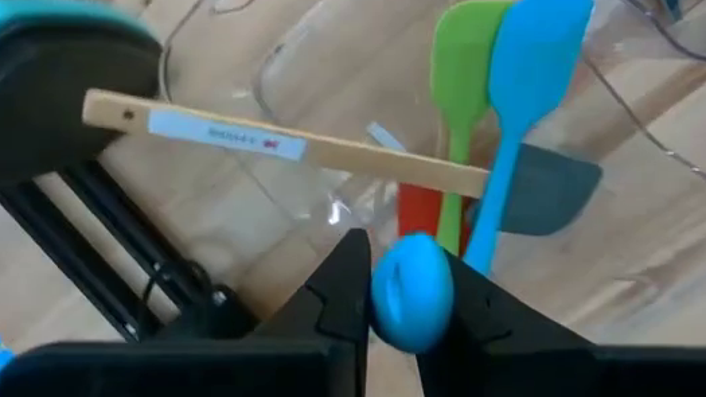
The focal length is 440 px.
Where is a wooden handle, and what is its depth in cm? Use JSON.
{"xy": [123, 113], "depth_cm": 18.4}
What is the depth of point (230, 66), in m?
0.308
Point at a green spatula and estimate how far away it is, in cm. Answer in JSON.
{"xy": [467, 28], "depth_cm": 21.2}
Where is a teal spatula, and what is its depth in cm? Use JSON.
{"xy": [545, 22], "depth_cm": 20.0}
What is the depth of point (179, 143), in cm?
32.2
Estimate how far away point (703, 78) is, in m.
0.281
